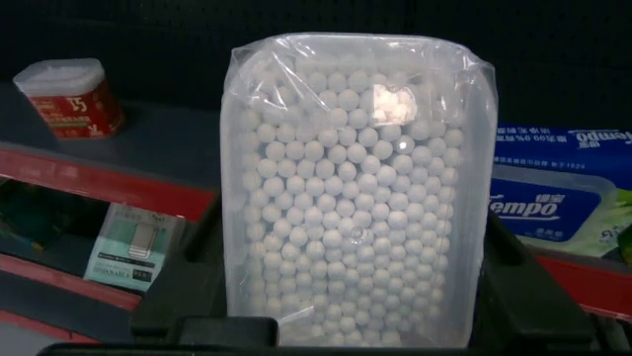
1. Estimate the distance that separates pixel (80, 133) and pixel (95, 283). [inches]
17.6
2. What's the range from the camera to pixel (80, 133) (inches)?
16.3
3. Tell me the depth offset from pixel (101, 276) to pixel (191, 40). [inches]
-5.4
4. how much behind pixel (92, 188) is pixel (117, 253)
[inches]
12.8
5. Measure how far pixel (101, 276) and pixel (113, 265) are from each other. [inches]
1.3
